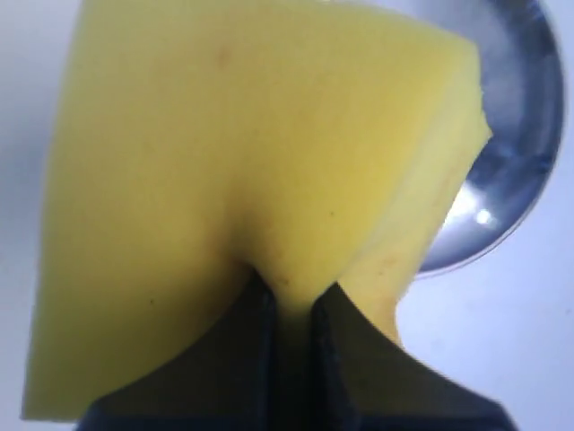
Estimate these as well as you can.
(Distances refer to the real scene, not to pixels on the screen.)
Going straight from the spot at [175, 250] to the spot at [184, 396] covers 6.1 cm.
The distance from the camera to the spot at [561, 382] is 34.2 cm.
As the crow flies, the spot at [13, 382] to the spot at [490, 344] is 33.5 cm.
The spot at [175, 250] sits 11.6 cm from the camera.
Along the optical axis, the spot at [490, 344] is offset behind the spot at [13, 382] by 4.6 cm.
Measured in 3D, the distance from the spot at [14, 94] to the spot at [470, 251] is 34.0 cm.
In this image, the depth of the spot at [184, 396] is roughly 5.8 cm.
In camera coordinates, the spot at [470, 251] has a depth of 33.0 cm.
